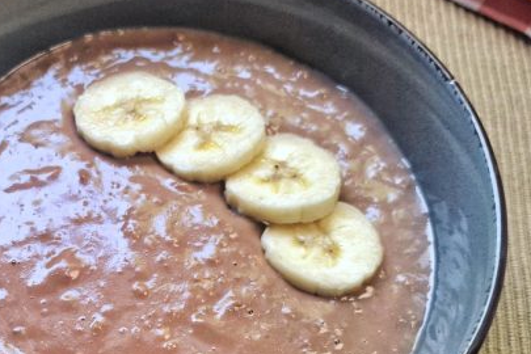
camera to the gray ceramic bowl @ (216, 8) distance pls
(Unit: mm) roughly 369 millimetres
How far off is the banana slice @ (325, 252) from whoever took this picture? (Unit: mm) roughly 332 millimetres
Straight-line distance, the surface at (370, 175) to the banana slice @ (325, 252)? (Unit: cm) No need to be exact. roughly 3 centimetres
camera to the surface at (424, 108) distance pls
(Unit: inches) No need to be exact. roughly 14 inches
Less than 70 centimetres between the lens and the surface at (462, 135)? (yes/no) yes
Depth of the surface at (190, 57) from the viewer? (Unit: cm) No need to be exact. roughly 37 centimetres
